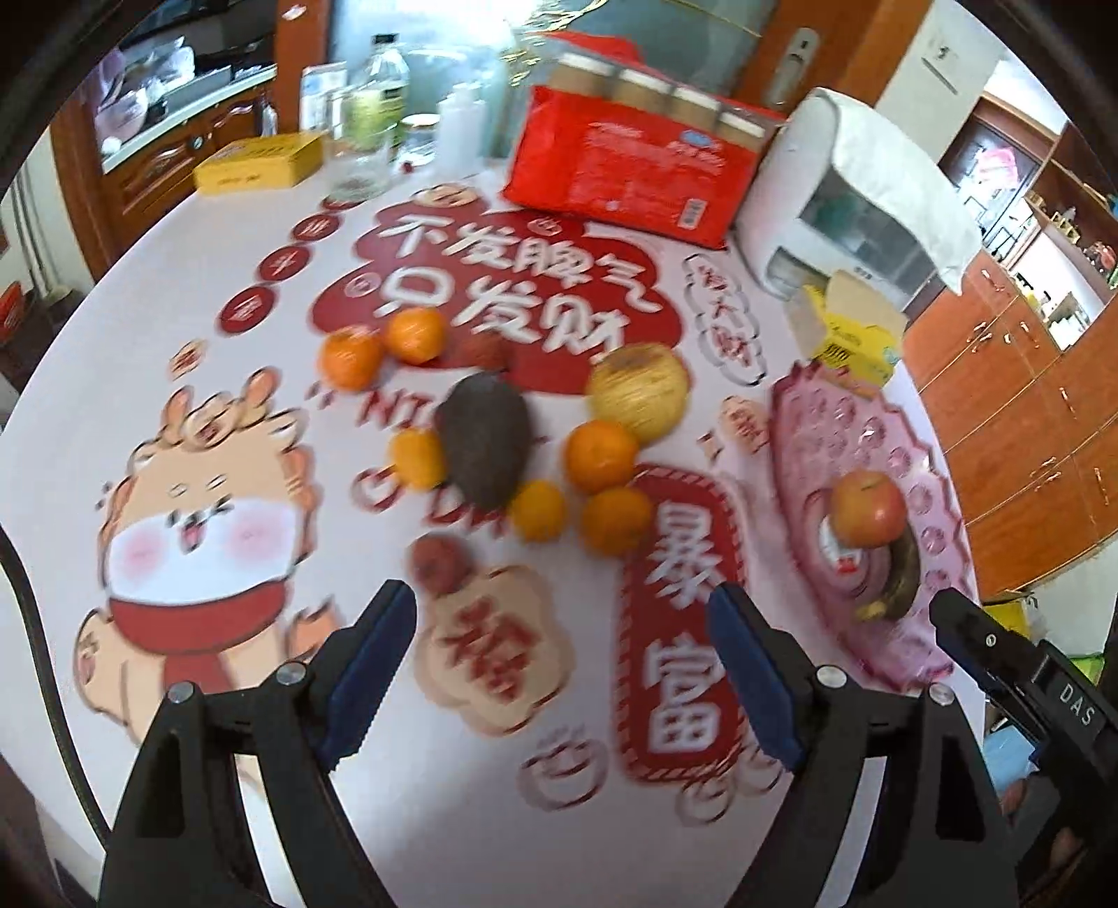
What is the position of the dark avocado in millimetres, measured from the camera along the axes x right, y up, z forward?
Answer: (-36, 17, 220)
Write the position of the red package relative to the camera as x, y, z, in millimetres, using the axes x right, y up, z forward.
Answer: (65, 327, 387)
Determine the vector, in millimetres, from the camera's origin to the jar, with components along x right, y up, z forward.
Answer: (-217, 339, 352)
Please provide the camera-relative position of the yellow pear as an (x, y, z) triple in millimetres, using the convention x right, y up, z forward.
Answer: (49, 49, 254)
